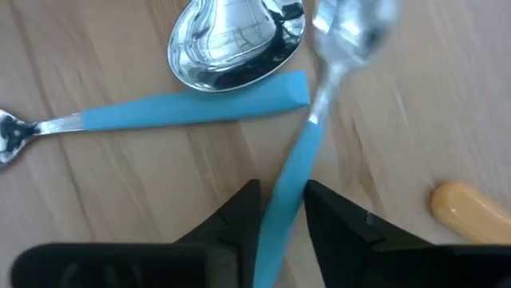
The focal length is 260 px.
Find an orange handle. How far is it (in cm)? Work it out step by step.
Pixel: (472, 210)
Opposite edges: (460, 234), (484, 195)
Size in pixels = sqrt((484 - 460)^2 + (234 - 195)^2) = 46 px
Actual size ≈ 1.8 cm
Depth = focal length * actual size / size in pixels = 260 * 1.8 / 46 = 10.2 cm
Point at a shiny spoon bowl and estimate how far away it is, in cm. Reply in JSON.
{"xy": [235, 40], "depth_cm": 8.7}
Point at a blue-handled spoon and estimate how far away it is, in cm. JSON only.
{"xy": [299, 173], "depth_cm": 9.2}
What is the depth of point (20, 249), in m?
0.087
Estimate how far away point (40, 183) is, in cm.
8.5
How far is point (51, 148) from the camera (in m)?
0.084
